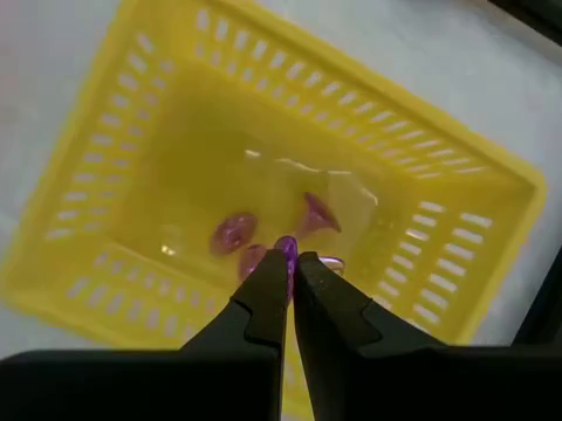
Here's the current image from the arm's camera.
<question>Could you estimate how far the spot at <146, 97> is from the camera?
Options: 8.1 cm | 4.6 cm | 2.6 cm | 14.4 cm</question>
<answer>14.4 cm</answer>
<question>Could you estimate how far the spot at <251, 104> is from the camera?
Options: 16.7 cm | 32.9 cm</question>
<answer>16.7 cm</answer>
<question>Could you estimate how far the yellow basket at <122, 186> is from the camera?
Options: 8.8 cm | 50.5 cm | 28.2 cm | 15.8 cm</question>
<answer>15.8 cm</answer>
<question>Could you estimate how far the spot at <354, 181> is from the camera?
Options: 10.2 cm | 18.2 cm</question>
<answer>18.2 cm</answer>
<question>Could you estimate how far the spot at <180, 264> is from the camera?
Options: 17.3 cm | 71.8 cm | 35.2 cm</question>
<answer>17.3 cm</answer>
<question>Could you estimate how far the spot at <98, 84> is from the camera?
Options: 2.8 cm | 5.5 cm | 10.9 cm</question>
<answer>10.9 cm</answer>
